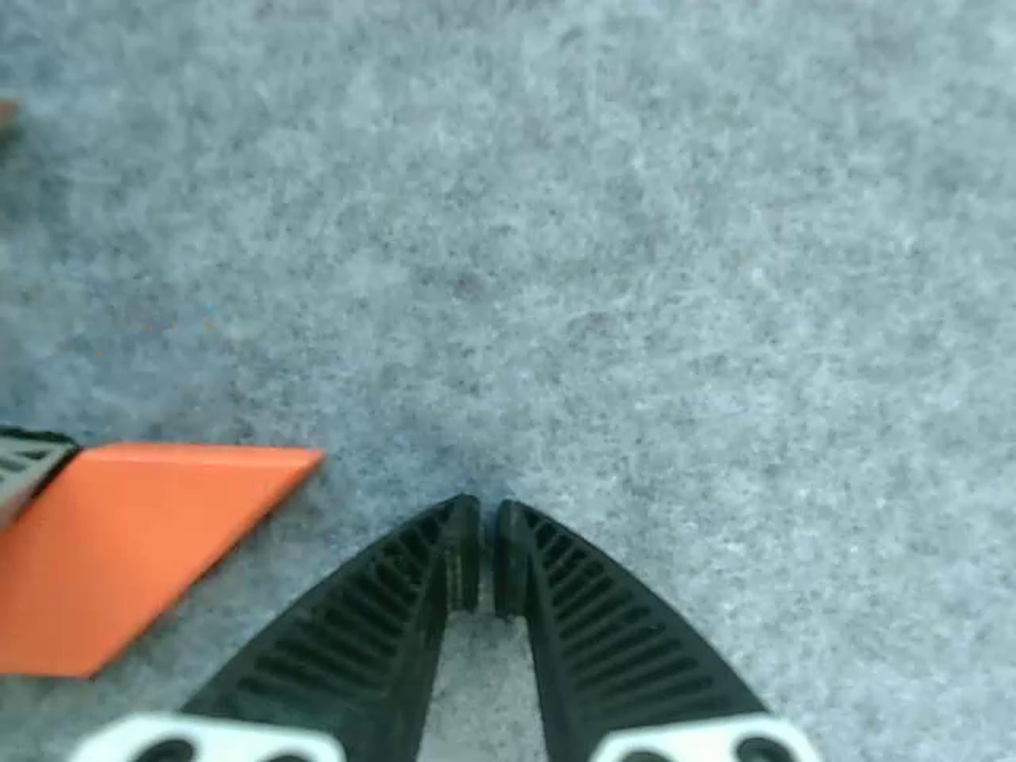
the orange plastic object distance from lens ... 10.5 centimeters
